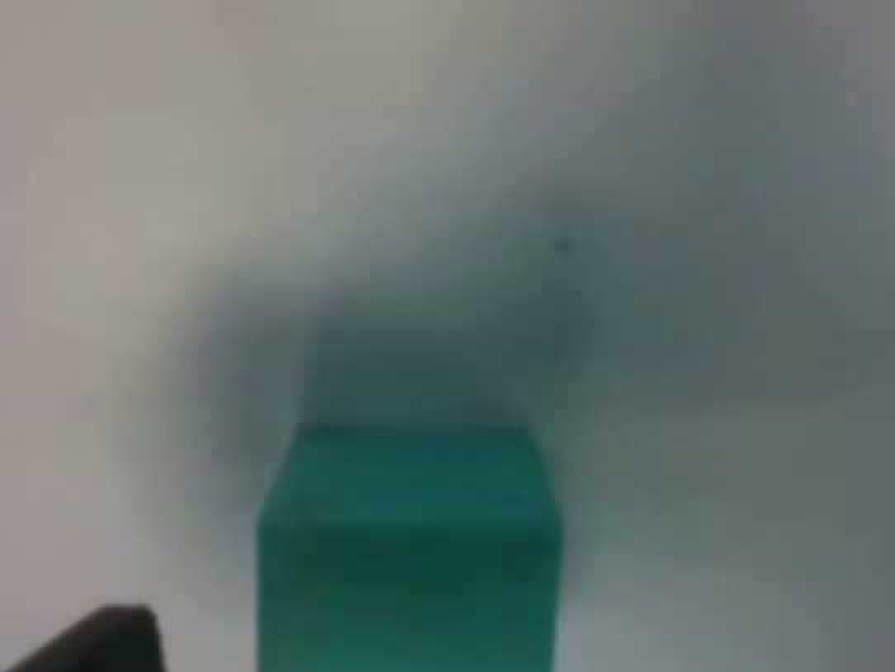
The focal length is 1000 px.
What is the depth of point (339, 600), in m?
0.134
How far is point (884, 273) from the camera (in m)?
0.177
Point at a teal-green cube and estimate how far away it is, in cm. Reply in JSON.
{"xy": [408, 540], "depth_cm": 13.5}
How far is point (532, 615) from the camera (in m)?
0.138
